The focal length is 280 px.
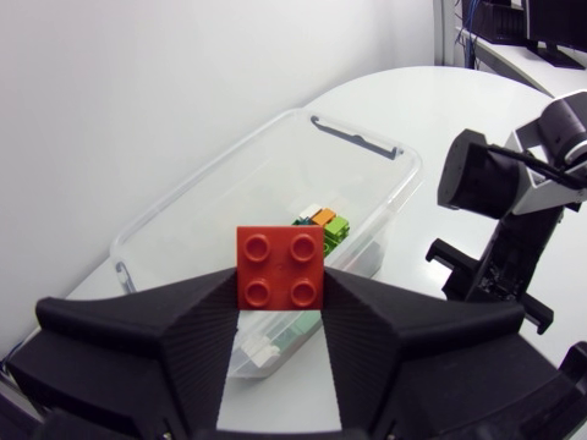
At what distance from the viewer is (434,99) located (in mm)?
591

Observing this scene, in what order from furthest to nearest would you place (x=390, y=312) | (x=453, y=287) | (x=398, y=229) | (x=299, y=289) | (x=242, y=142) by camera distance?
1. (x=398, y=229)
2. (x=242, y=142)
3. (x=453, y=287)
4. (x=299, y=289)
5. (x=390, y=312)

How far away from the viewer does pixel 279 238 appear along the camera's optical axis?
0.097 m

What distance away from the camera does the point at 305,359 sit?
0.308 m

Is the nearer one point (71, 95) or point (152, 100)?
point (71, 95)

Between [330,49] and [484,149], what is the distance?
66.2 centimetres

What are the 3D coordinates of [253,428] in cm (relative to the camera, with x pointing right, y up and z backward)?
(-4.3, -25.1, -26.1)

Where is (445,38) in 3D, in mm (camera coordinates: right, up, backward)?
(501, 566, -648)

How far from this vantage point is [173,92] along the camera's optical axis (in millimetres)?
444

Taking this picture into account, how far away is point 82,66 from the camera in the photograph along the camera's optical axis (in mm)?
297

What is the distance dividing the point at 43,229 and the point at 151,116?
30.7 cm

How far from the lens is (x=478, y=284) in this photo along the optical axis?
0.602 feet

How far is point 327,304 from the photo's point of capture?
0.300ft

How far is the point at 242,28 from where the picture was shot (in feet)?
1.527

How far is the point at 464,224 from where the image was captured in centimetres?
36.9

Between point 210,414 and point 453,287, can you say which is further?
point 453,287

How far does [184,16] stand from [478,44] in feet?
4.059

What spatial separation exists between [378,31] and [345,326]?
0.997 metres

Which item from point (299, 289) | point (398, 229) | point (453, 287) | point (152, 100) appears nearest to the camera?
point (299, 289)

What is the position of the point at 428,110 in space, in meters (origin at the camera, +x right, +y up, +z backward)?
(0.325, 0.253, -0.566)

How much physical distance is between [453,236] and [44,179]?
0.675 metres

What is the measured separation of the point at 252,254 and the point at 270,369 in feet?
0.819
